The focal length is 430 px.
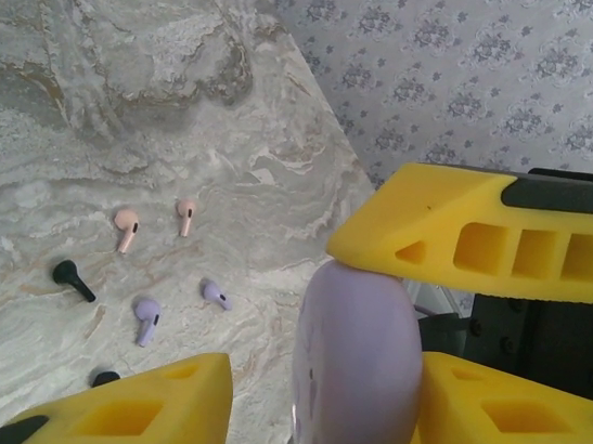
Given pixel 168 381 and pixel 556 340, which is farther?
pixel 556 340

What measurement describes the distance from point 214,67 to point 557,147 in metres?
0.474

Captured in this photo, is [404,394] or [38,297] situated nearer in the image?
[404,394]

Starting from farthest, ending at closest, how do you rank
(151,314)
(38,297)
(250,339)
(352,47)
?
(352,47) → (250,339) → (151,314) → (38,297)

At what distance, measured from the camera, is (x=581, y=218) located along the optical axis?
3.10 inches

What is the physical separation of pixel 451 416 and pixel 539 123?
2.029 feet

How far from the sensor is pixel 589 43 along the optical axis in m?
0.511

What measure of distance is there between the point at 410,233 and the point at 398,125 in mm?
610

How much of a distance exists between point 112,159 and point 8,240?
98mm

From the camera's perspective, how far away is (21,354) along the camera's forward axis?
250 mm

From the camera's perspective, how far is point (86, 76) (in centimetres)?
33.4

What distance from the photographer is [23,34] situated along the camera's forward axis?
0.304 meters

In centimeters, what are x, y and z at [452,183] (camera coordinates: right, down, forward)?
(3.1, -0.8, 8.4)

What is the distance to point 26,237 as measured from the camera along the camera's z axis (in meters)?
0.269

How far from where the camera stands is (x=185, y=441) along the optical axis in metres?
0.067

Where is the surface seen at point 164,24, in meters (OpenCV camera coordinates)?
(-0.130, -0.194, 0.416)

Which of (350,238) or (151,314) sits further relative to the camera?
(151,314)

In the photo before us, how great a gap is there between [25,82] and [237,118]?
209 millimetres

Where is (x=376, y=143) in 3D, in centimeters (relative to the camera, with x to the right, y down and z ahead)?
(13.0, -12.7, 68.2)

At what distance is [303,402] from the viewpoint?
0.091m

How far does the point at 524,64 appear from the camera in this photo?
1.808 feet

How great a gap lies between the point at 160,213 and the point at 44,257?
0.097m

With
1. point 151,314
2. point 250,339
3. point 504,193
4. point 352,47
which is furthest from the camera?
point 352,47
